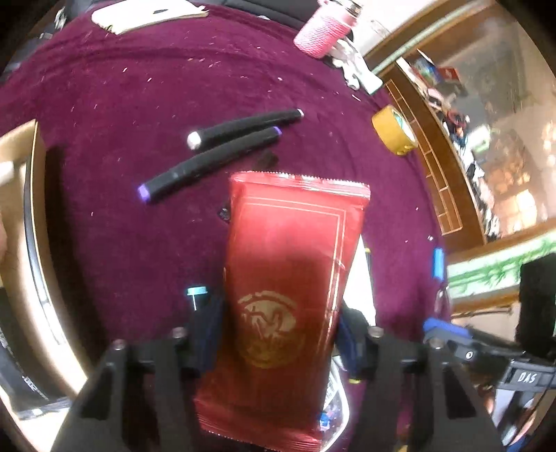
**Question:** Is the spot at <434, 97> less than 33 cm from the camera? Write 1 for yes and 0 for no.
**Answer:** 0

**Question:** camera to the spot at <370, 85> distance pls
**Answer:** The spot at <370, 85> lies at roughly 39.7 cm from the camera.

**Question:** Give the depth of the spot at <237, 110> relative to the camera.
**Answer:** The camera is separated from the spot at <237, 110> by 20.1 cm.

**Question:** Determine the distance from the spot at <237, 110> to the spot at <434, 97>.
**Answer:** Going straight from the spot at <237, 110> to the spot at <434, 97> covers 131.0 cm.

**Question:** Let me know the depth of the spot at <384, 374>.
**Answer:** The spot at <384, 374> sits 5.2 cm from the camera.

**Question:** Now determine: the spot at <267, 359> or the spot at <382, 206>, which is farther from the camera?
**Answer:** Depth comparison of the spot at <267, 359> and the spot at <382, 206>: the farther is the spot at <382, 206>.

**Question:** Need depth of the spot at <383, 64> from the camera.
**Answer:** The distance between the lens and the spot at <383, 64> is 98.0 cm.

